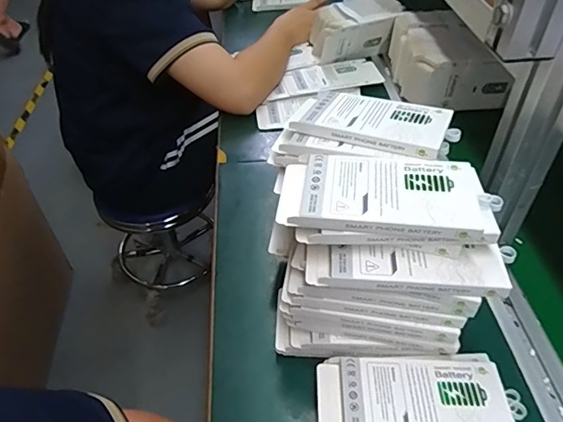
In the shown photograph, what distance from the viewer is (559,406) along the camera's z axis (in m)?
0.43

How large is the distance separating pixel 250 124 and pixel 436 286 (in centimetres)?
46.1

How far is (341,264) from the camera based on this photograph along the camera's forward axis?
36.9 centimetres

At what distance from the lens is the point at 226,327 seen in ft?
1.60

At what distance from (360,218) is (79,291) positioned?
1531 mm

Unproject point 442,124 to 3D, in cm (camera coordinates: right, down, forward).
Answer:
(14.9, -8.0, 43.1)

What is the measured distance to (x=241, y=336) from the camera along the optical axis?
0.48 m

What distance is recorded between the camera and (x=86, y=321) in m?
1.33

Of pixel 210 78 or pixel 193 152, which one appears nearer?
pixel 210 78

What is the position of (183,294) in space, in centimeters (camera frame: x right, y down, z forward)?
(-27.7, 23.5, 126.7)

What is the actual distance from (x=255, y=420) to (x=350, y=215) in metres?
0.22

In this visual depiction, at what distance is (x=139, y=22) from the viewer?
77.8 centimetres

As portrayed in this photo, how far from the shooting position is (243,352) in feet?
1.54

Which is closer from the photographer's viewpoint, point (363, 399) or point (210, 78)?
point (363, 399)

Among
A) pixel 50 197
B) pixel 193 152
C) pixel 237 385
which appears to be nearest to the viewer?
pixel 237 385

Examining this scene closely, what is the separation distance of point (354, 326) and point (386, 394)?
60 millimetres

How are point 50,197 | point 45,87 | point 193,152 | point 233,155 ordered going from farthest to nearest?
1. point 45,87
2. point 50,197
3. point 193,152
4. point 233,155

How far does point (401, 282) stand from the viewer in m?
0.36

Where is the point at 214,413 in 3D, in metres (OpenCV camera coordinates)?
(-0.063, 0.188, 0.422)

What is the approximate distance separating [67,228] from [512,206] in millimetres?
1633

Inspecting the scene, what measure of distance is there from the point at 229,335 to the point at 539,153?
13.77 inches

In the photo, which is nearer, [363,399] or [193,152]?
[363,399]

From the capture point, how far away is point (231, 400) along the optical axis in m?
0.43
